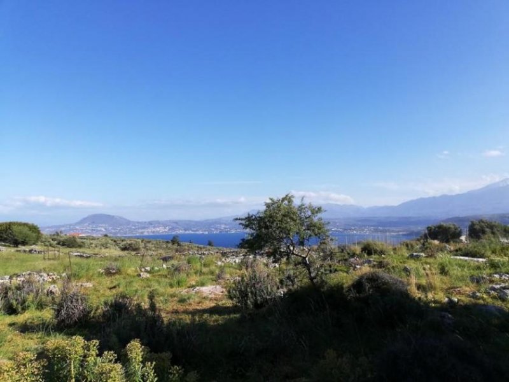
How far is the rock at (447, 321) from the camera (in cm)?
575.8
